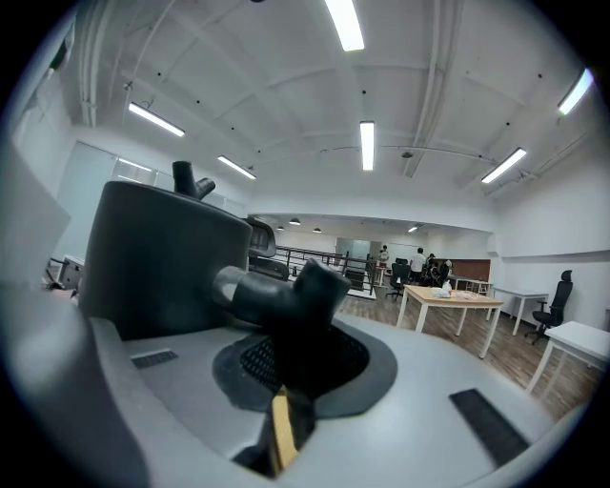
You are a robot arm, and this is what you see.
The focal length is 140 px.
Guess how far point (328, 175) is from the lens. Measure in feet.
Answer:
~13.9ft
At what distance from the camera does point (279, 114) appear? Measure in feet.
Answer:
~8.7ft
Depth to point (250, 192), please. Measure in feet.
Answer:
~17.8ft
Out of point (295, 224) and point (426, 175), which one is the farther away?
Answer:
Point (295, 224)
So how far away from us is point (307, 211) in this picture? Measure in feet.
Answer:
~14.9ft
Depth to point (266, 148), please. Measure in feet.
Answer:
~12.9ft
